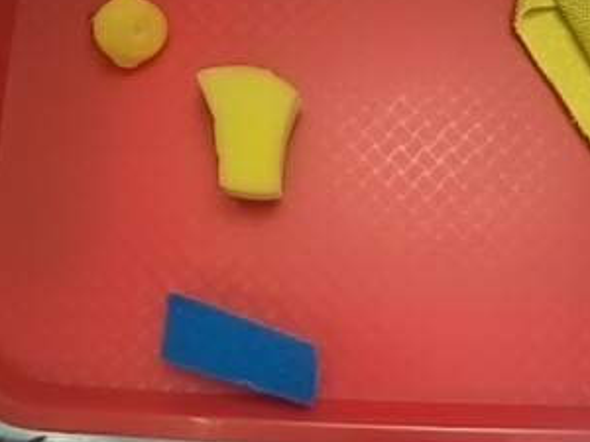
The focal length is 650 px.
Looking through the camera, the duck at (132, 26) is about 11.7 inches away.
From the image, the width of the duck at (132, 26) is estimated at 1.3 inches.
Measured point to point, the tray at (406, 399) and the duck at (132, 26) are 8.4 inches apart.
The tray at (406, 399) lies at roughly 11.5 inches from the camera.
